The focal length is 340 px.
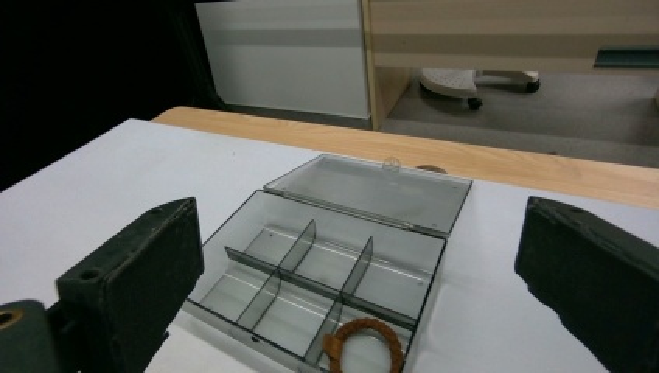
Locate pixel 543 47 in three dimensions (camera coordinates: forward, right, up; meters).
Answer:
(1.134, 0.725, 0.470)

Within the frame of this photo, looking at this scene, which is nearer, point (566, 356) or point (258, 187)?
point (566, 356)

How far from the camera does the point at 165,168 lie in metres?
0.470

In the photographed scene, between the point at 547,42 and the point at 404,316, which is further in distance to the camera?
the point at 547,42

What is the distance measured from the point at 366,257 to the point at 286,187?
0.348 ft

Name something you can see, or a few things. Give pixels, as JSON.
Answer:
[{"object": "brown braided ring", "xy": [362, 344]}]

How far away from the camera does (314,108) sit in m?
1.636

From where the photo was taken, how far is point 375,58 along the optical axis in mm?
1400

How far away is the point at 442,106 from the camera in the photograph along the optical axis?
1747 millimetres

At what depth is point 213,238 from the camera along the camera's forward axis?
0.947 ft

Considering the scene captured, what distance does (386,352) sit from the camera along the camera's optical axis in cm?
23.4

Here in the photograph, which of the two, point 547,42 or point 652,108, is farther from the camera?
point 652,108

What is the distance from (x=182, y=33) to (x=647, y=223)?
162.6cm

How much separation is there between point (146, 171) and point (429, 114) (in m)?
1.485

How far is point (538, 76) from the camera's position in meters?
1.851

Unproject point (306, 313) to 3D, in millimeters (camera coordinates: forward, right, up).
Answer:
(266, -17, -100)

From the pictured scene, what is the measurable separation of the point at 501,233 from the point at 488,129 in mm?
1376

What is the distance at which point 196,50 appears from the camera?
4.963 ft
